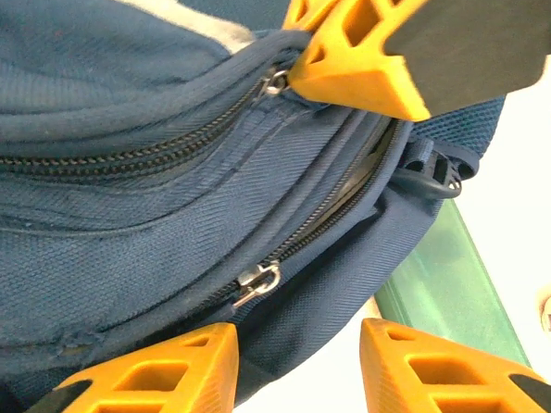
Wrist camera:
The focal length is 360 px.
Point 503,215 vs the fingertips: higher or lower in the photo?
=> Higher
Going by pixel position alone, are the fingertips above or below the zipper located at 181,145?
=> Below
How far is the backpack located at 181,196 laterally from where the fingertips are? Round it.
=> Left: 3cm
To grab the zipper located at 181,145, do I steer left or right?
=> Left
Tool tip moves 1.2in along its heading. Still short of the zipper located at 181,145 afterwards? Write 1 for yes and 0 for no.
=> 0
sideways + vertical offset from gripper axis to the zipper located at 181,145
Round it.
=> Left: 3cm and up: 5cm
